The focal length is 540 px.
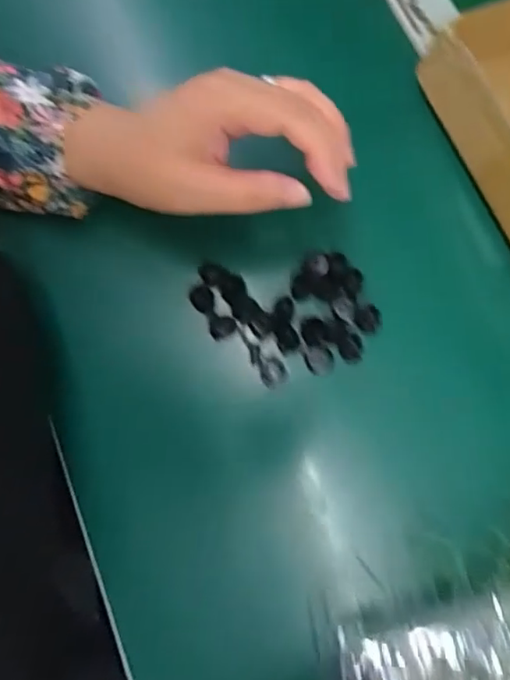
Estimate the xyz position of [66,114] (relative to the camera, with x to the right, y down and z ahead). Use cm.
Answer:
(-9.6, -11.9, 27.1)

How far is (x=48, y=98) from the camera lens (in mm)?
269

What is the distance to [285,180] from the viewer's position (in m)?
0.249

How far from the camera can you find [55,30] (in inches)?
17.49

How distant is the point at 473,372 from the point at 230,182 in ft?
0.665

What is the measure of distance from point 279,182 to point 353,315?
9.8cm

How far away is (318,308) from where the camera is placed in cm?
32.1

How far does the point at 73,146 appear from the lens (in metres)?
0.269

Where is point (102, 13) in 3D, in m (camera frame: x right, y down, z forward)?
(-0.128, -0.278, 0.423)

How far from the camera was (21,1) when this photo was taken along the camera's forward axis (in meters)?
0.422

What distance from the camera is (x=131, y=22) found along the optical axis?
42.6cm

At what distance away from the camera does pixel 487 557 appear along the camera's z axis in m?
0.274

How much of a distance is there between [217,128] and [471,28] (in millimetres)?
207

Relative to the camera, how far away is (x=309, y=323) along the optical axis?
31.0cm

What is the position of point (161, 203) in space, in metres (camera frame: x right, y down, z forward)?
(-0.045, -0.069, 0.259)
